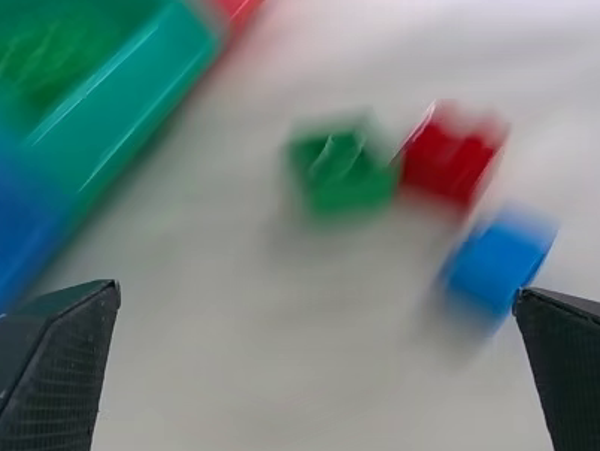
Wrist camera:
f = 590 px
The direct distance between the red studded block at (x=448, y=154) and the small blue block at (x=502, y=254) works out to 4.5 centimeters.
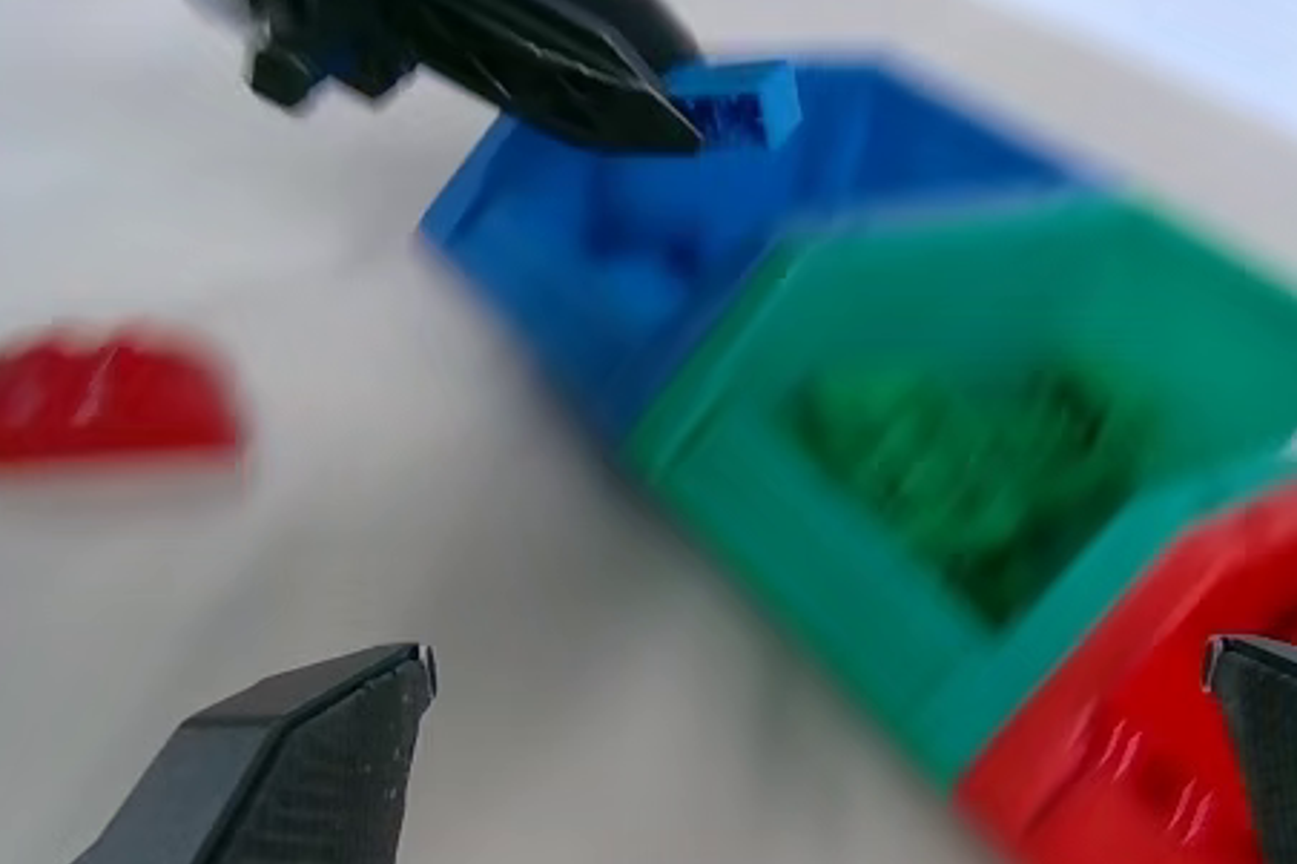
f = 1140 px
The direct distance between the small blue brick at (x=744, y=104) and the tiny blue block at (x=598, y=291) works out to 7.0 centimeters.
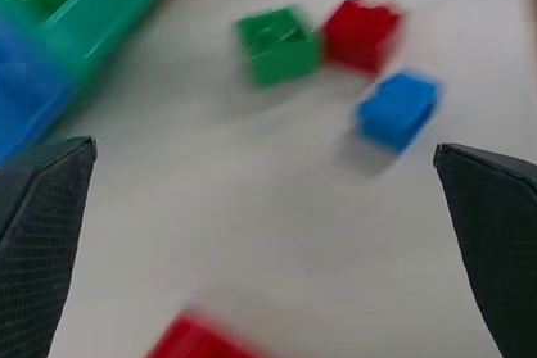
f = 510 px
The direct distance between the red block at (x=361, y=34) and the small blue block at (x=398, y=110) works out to 4.5 centimeters.
